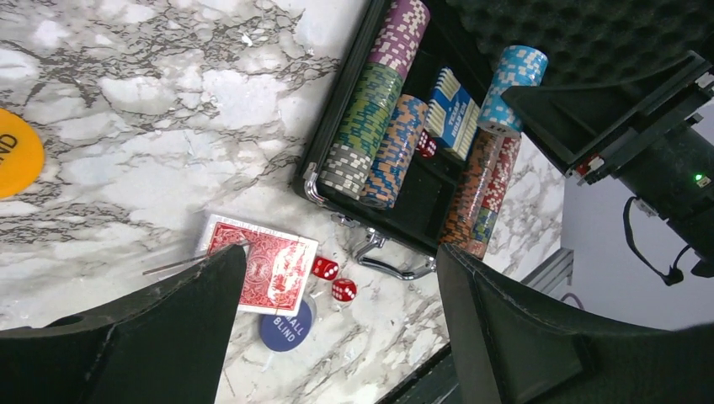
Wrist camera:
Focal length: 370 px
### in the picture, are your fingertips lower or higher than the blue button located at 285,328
higher

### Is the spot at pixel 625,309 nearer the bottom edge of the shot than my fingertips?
yes

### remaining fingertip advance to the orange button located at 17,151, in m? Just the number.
0.062

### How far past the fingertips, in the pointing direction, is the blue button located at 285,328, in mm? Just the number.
39

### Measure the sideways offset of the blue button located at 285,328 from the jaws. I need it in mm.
57 to the left

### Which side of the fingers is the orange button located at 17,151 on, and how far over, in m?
0.171 to the left

